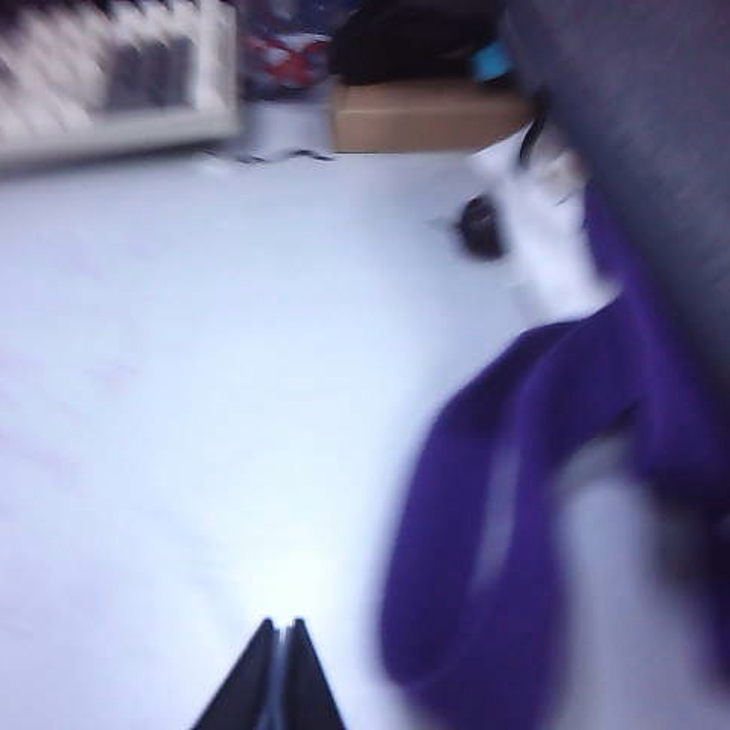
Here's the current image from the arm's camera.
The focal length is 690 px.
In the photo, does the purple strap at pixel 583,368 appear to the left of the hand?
no
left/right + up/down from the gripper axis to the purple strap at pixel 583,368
In the gripper frame, pointing the fingers straight at the purple strap at pixel 583,368 calls for a shift of 81 millimeters right and 34 millimeters down.
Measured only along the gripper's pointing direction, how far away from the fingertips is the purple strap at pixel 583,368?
The axial distance from the jaws to the purple strap at pixel 583,368 is 124 millimeters.
